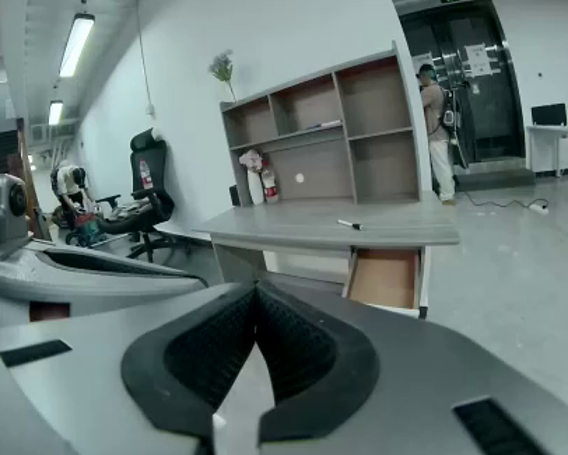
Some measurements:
If I'm looking through this camera, how far away is the marker near <351, 224>? Roughly is fine. Reply in plain English. Answer: That's 0.67 meters.
How far is the marker near <351, 224> from the point at <354, 51>? Roughly is fine. Reply in plain English. Answer: Approximately 0.74 meters.
which is deeper the point at <190, 123> or the point at <121, 73>
Reply in plain English. Answer: The point at <121, 73> sits farther back.
Between the point at <90, 150> and the point at <234, 87>, what's closest to the camera? Reply in plain English. Answer: Going with the point at <234, 87>.
how far apart the point at <220, 45> and the point at <234, 87>
Roughly is fine. Reply in plain English. Answer: I get 0.31 meters.
